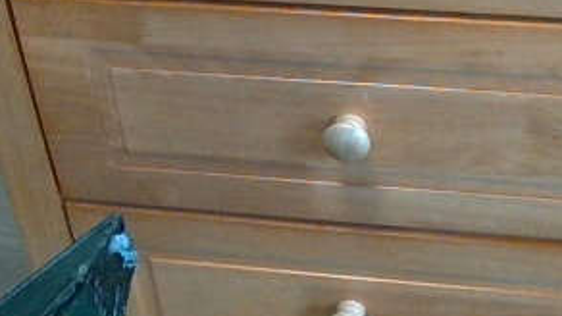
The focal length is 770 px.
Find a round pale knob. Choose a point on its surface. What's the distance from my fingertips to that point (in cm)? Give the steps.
Where the fingertips would meet: at (428, 233), depth ≈ 10.0 cm
Round pale knob: at (345, 139), depth ≈ 41.0 cm
Forward = object depth − fingertip depth = 41.0 − 10.0 = 31.0 cm
Right of the fingertips ≈ -2.0 cm
Down from the fingertips ≈ 1.9 cm
Distance = √(forward² + right² + down²) = √(31.0² + (-2.0)² + 1.9²) = 31.1 cm
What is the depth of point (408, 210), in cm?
45.6
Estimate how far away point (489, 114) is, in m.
0.411
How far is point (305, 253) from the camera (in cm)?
48.5
